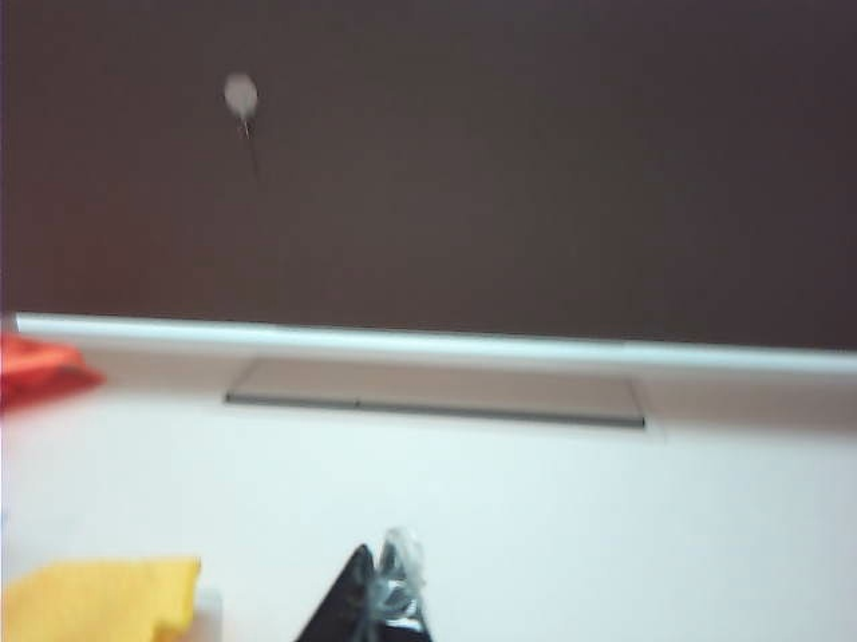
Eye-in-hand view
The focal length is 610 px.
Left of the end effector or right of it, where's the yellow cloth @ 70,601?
left
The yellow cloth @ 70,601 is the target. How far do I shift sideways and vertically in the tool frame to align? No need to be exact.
left 17 centimeters, down 19 centimeters
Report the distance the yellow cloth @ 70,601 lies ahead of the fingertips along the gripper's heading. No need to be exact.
11 centimeters
